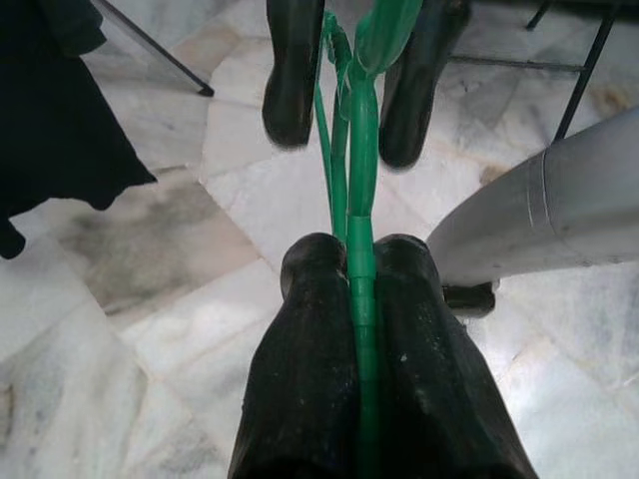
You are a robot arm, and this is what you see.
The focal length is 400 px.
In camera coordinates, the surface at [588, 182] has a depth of 23 centimetres.
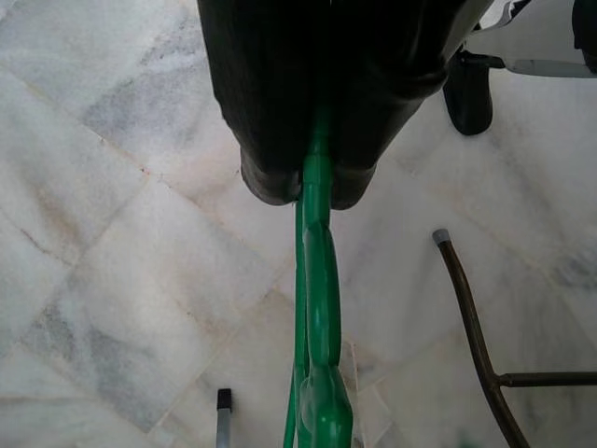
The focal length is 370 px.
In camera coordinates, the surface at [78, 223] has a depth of 59 centimetres.
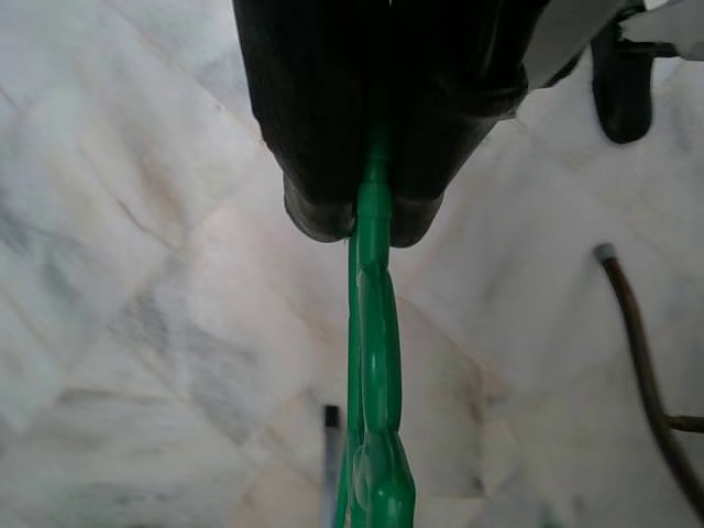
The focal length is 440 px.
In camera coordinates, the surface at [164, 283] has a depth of 60 centimetres.
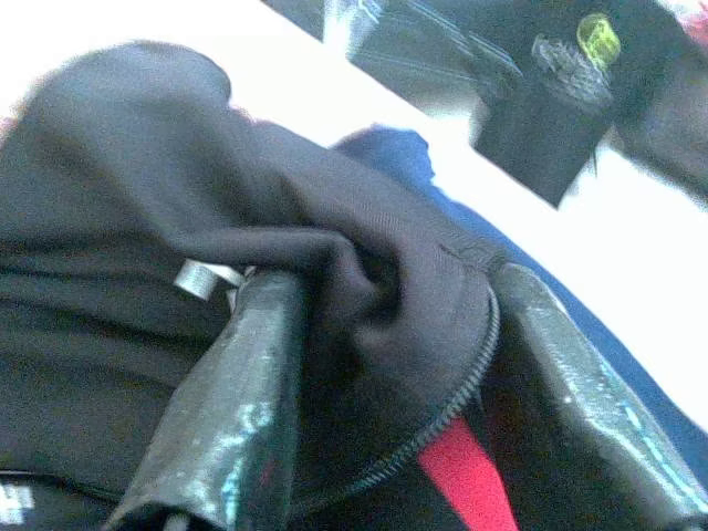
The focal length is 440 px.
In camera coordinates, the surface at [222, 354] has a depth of 6 centimetres.
